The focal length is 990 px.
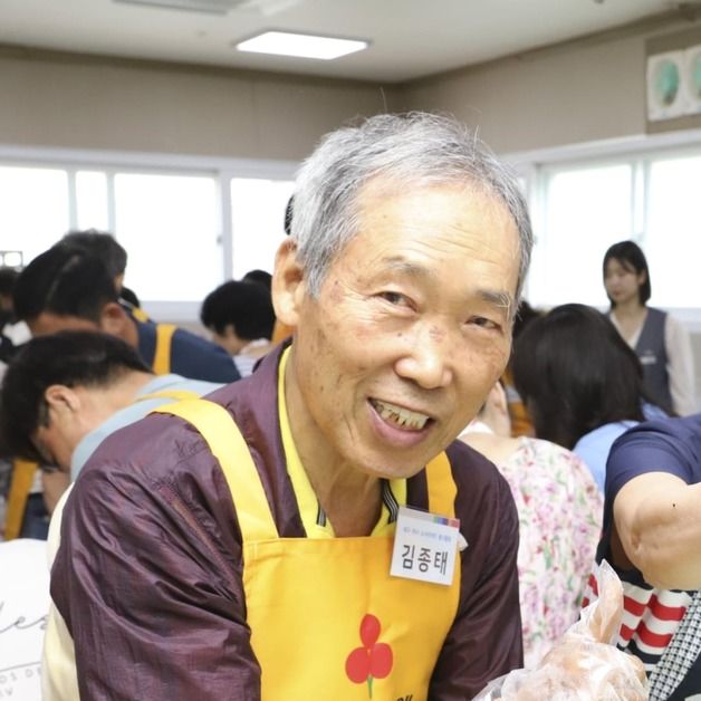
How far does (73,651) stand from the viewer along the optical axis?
3.25 ft

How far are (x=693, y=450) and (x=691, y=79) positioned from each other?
520 cm

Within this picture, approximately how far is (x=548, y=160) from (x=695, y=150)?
1.10 meters

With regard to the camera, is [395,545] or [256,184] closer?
[395,545]

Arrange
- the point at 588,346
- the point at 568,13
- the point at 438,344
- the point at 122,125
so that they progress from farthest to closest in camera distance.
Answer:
1. the point at 122,125
2. the point at 568,13
3. the point at 588,346
4. the point at 438,344

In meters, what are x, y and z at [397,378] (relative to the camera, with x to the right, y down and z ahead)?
(0.04, 0.03, 0.88)

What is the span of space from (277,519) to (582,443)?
1403 mm

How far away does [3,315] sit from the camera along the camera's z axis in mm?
4629

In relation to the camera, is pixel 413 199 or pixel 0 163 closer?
pixel 413 199

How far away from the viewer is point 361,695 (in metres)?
1.00

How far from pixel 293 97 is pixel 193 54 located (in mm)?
1081

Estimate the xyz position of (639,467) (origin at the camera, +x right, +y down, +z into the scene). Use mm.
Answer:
(343, 139, 1174)

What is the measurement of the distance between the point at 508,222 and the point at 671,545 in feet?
1.34

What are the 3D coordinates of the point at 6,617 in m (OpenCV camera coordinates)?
(-0.50, 0.39, 1.42)

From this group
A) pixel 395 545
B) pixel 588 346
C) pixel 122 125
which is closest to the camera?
pixel 395 545

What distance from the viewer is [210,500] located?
91 cm

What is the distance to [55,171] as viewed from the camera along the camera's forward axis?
278 inches

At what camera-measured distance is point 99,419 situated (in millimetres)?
1932

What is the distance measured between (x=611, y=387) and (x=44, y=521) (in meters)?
1.44

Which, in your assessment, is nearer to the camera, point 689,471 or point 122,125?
point 689,471

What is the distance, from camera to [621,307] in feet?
16.1

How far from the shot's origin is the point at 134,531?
87cm

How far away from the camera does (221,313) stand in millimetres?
4012
